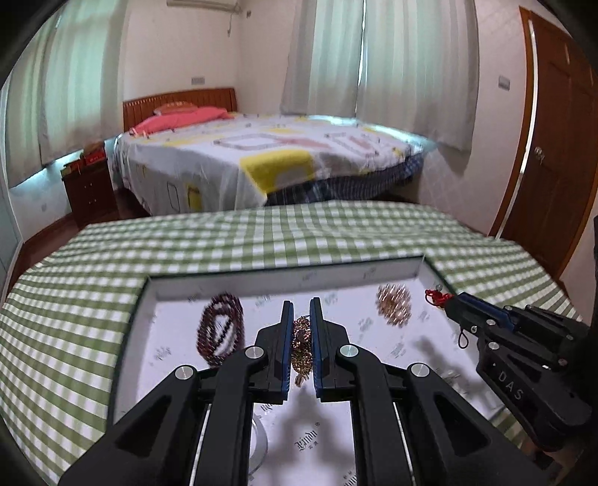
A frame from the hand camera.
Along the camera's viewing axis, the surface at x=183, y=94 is 1802 mm out.
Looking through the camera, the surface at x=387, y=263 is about 260 mm away.
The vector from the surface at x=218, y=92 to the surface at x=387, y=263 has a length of 2842 mm.
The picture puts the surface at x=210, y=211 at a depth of 576 mm.
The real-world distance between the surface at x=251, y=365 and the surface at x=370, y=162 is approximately 953 mm.
